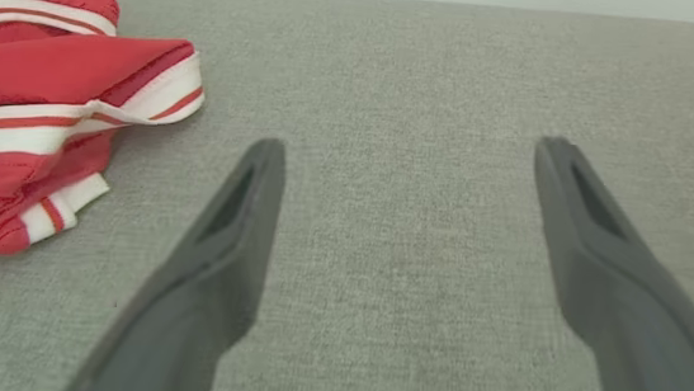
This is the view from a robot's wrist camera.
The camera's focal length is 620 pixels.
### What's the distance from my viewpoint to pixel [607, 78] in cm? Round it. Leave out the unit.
33

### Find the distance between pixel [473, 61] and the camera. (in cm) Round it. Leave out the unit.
34

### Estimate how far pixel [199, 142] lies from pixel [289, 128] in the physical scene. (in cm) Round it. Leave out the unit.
4

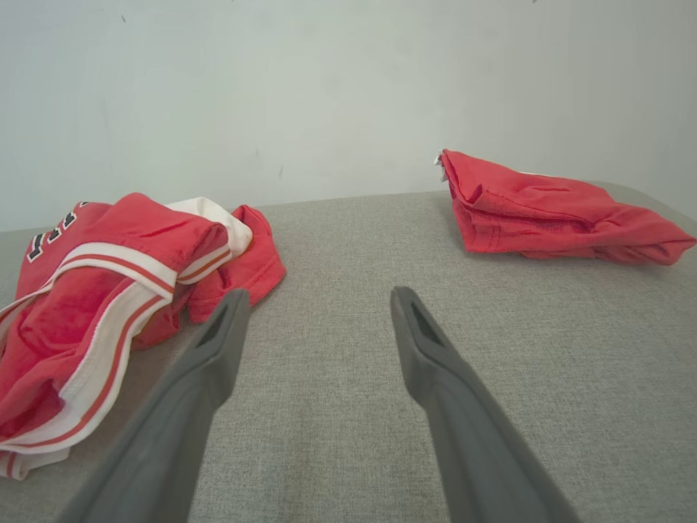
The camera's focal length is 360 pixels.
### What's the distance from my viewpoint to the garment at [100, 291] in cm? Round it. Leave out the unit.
19

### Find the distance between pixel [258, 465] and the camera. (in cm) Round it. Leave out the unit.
17

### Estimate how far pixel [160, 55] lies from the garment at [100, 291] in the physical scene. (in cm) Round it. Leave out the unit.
49

